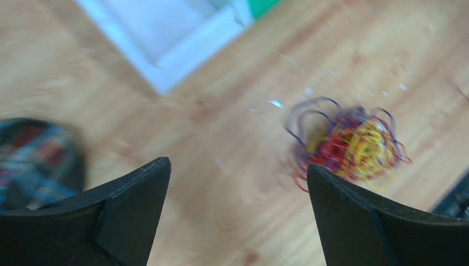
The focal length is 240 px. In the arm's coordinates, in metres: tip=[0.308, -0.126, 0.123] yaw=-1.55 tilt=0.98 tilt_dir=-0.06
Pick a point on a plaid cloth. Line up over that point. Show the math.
Plaid cloth: at (41, 162)
Going straight down, the gripper lands at: (226, 162)
Offset right in the picture ≈ -0.166 m
Offset up in the picture ≈ -0.003 m
Picture right, in the arm's axes = (cos(yaw), sin(yaw)) = (cos(-1.55), sin(-1.55)) = (0.021, -1.000)
Picture up, in the arm's axes = (-sin(yaw), cos(yaw)) = (1.000, 0.021)
Move = offset right × picture right + offset up × picture up = -0.166 × (0.021, -1.000) + (-0.003) × (1.000, 0.021) = (-0.006, 0.166) m
New position = tip + move = (0.308, -0.126) + (-0.006, 0.166) = (0.302, 0.040) m
Length of the move = √((-0.006)² + 0.166²) = 0.166 m
Lined up before moving (within 0.02 m)? 0.166 ≥ 0.02, so no
